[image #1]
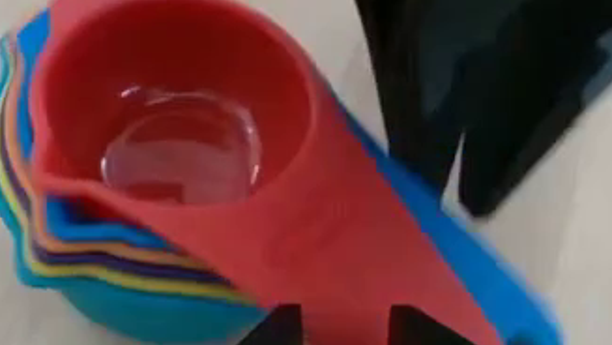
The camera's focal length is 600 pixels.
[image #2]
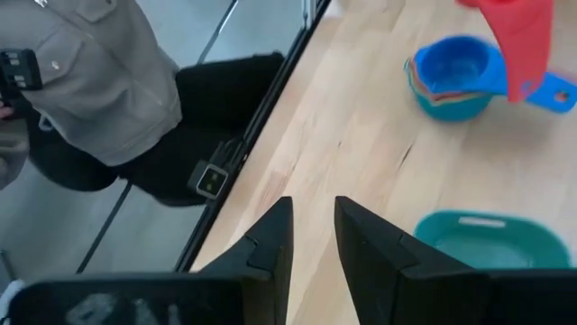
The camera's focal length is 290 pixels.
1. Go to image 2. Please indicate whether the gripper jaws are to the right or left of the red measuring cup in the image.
Left
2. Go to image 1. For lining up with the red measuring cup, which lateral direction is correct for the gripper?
Left
